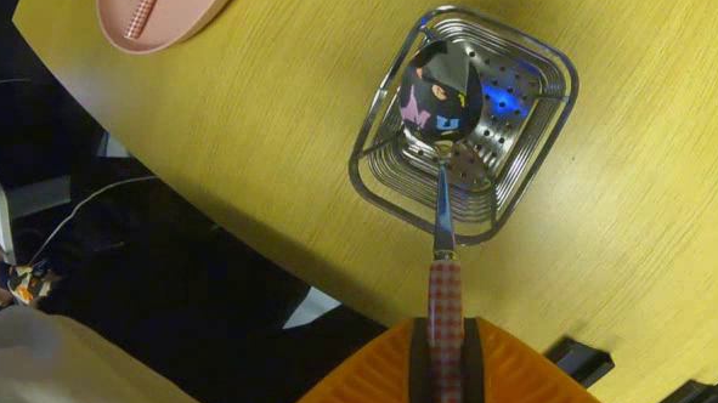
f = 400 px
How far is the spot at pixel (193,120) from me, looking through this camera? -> 31.4 cm.
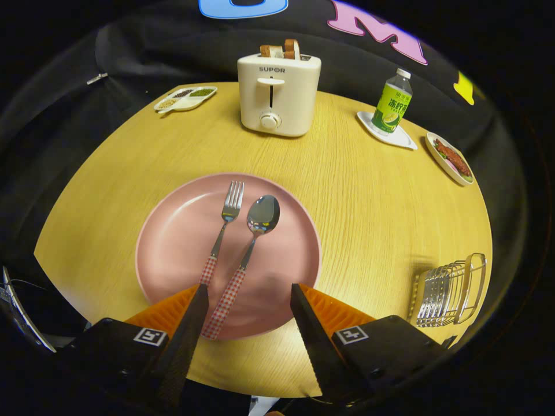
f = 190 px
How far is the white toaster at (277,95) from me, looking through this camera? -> 24.1 cm.
